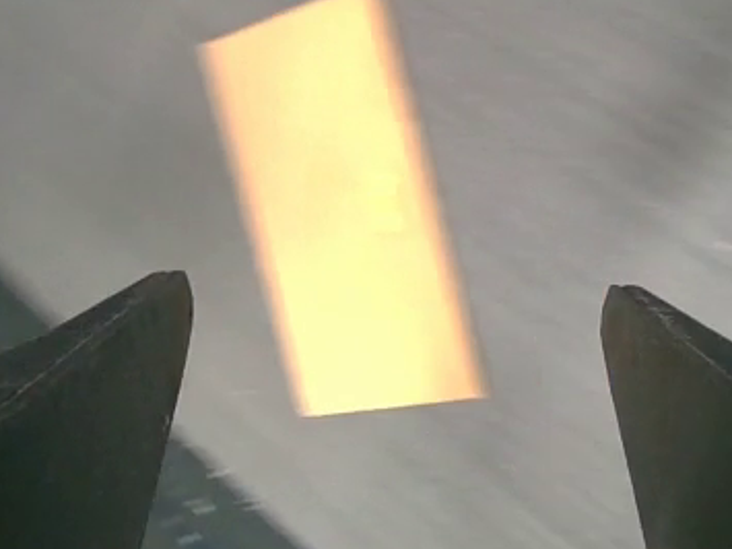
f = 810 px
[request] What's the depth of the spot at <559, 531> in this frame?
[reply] Around 41.6 cm.
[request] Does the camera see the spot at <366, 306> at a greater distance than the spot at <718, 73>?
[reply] Yes.
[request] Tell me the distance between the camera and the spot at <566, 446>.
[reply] Around 40.4 cm.
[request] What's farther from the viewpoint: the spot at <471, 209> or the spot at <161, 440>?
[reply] The spot at <471, 209>.
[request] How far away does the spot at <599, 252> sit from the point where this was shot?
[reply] Around 37.5 cm.
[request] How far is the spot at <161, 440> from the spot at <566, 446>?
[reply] Around 30.0 cm.
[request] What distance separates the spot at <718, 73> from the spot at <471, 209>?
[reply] Around 13.1 cm.
